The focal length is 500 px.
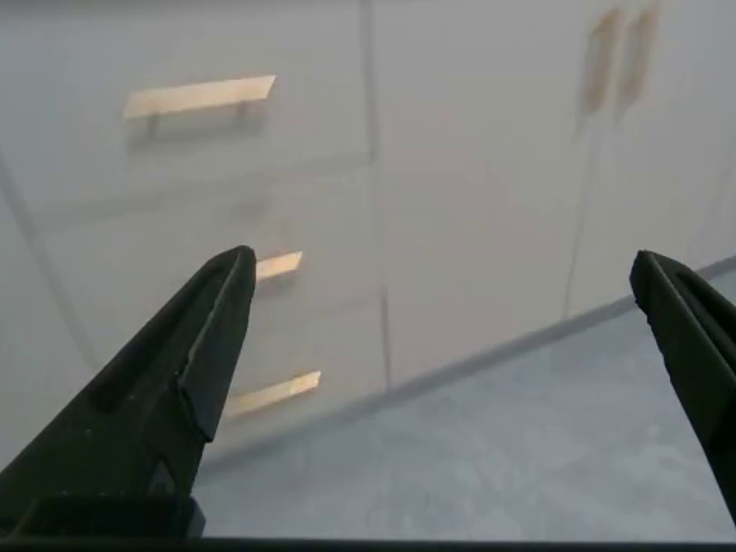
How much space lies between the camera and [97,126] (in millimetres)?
557

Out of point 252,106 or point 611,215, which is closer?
point 252,106

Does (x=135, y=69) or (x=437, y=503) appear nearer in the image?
(x=135, y=69)

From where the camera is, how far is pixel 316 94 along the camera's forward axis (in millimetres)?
638

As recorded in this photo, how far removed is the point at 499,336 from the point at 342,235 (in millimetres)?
470

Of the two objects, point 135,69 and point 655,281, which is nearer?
point 655,281

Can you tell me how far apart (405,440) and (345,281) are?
379 millimetres

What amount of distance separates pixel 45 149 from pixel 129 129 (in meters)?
0.08

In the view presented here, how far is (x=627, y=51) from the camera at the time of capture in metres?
0.81

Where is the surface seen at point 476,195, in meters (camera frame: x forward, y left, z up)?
(0.829, -0.182, 0.135)

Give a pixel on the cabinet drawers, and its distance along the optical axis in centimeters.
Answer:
(198,100), 58.5 centimeters

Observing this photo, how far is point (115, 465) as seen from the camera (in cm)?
7.2

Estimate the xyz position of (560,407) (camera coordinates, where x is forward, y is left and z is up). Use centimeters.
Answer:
(102.7, -40.7, -27.7)

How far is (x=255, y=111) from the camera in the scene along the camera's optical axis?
616 mm

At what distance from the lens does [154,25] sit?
1.747ft

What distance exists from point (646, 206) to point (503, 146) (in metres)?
0.46

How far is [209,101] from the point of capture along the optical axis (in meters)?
0.59

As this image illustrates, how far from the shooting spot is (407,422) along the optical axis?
1012mm
